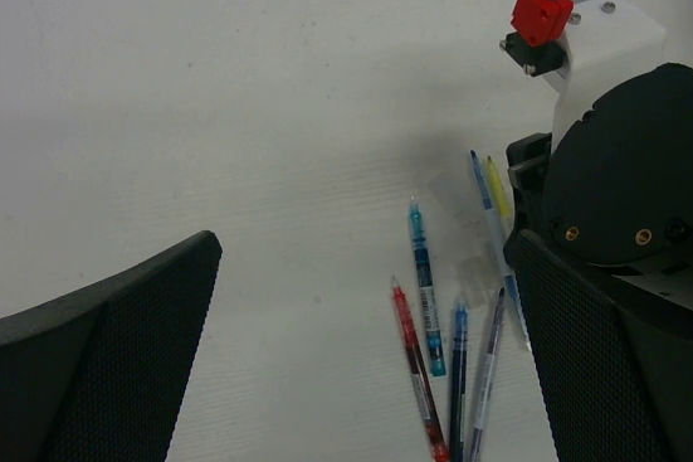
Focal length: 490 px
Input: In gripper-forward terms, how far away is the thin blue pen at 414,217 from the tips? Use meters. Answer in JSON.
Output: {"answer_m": 0.132}
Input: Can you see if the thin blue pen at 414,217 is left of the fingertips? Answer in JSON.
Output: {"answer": false}
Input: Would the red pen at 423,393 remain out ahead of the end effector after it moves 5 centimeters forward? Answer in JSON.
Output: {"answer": false}
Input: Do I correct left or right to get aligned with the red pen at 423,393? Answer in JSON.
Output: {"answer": "right"}
